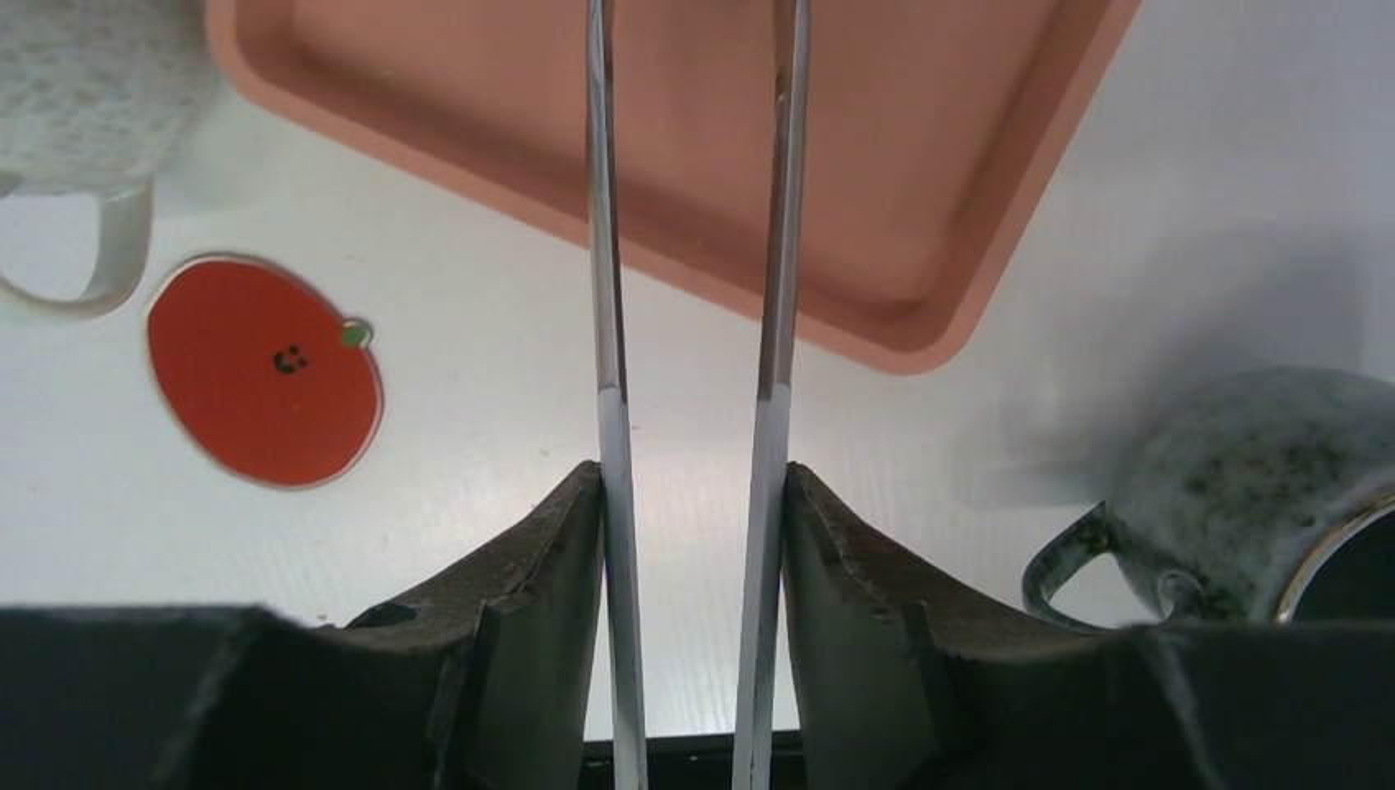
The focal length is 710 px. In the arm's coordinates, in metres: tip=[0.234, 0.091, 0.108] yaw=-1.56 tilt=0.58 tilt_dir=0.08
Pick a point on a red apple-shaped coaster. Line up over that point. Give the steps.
Red apple-shaped coaster: at (264, 366)
Where the gripper would land: (710, 352)
Gap right in the image ~ -0.160 m
Gap up in the image ~ -0.007 m
Image right, in the arm's axes = (cos(yaw), sin(yaw)) = (cos(-1.56), sin(-1.56)) = (0.011, -1.000)
Image up, in the arm's axes = (-sin(yaw), cos(yaw)) = (1.000, 0.011)
Move = gap right * image right + gap up * image up = -0.160 * (0.011, -1.000) + (-0.007) * (1.000, 0.011) = (-0.009, 0.160) m
Target = tip + move = (0.234, 0.091) + (-0.009, 0.160) = (0.225, 0.251) m
Length of the move = sqrt((-0.009)**2 + 0.160**2) = 0.160 m
Lined up before the move (within 0.02 m)? 0.160 >= 0.02, so no
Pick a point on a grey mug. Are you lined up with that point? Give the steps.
Grey mug: at (1242, 525)
Where the gripper would land: (710, 352)
Gap right in the image ~ 0.139 m
Gap up in the image ~ -0.024 m
Image right, in the arm's axes = (cos(yaw), sin(yaw)) = (cos(-1.56), sin(-1.56)) = (0.011, -1.000)
Image up, in the arm's axes = (-sin(yaw), cos(yaw)) = (1.000, 0.011)
Move = gap right * image right + gap up * image up = 0.139 * (0.011, -1.000) + (-0.024) * (1.000, 0.011) = (-0.022, -0.139) m
Target = tip + move = (0.234, 0.091) + (-0.022, -0.139) = (0.212, -0.048) m
Length of the move = sqrt((-0.022)**2 + (-0.139)**2) = 0.141 m
Lined up (within 0.02 m)? 0.141 >= 0.02, so no
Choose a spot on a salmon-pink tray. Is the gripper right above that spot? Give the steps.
Salmon-pink tray: at (438, 83)
Where the gripper would land: (710, 352)
Gap right in the image ~ -0.081 m
Gap up in the image ~ 0.085 m
Image right, in the arm's axes = (cos(yaw), sin(yaw)) = (cos(-1.56), sin(-1.56)) = (0.011, -1.000)
Image up, in the arm's axes = (-sin(yaw), cos(yaw)) = (1.000, 0.011)
Move = gap right * image right + gap up * image up = -0.081 * (0.011, -1.000) + 0.085 * (1.000, 0.011) = (0.084, 0.082) m
Target = tip + move = (0.234, 0.091) + (0.084, 0.082) = (0.318, 0.173) m
Length of the move = sqrt(0.084**2 + 0.082**2) = 0.117 m
Lined up (within 0.02 m)? 0.117 >= 0.02, so no
